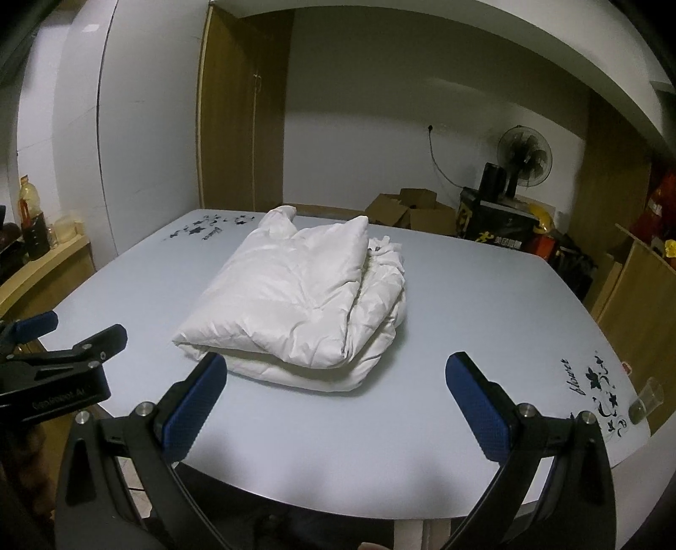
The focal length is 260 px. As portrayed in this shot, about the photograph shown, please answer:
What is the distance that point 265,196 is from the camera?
1729mm

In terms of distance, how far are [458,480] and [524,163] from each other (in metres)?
1.820

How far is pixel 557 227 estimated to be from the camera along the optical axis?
1.327 m

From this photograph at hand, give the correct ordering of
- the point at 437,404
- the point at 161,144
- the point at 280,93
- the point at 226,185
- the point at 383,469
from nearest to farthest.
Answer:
1. the point at 383,469
2. the point at 437,404
3. the point at 161,144
4. the point at 226,185
5. the point at 280,93

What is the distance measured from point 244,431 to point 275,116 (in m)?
1.956

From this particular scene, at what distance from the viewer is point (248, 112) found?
125.9 centimetres

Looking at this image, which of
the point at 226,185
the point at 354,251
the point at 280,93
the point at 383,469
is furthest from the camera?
the point at 280,93

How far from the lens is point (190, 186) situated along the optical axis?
3.179 ft

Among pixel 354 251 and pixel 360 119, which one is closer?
pixel 354 251

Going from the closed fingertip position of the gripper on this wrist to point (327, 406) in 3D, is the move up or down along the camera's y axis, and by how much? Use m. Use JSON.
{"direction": "down", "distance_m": 0.109}

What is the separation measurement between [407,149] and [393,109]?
32.5 cm

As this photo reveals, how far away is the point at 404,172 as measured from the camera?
1751mm

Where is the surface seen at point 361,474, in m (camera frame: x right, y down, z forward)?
(0.024, 0.196, 0.208)

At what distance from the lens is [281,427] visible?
0.247m

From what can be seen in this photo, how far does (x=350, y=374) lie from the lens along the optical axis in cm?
29.4

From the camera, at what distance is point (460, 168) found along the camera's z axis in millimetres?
1639

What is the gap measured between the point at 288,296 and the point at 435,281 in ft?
1.191

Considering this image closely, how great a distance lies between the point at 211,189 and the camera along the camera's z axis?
1.133m

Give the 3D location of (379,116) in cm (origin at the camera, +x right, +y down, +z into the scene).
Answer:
(29.3, -118.7, 157.3)

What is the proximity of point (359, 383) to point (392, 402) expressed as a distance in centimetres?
4.7

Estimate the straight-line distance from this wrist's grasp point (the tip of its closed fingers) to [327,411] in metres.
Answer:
0.182

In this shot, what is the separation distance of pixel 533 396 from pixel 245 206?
1.650 meters

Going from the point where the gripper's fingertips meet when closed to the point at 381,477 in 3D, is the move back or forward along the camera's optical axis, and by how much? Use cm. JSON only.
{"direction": "forward", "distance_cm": 7.7}

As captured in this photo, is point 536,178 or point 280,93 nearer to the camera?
point 536,178

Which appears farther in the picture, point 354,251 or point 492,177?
point 492,177

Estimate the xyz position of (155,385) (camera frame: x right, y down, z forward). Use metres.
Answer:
(-0.244, 0.138, 0.260)

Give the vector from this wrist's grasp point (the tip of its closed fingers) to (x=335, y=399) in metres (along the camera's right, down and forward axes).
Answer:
(-0.005, 0.104, 0.156)
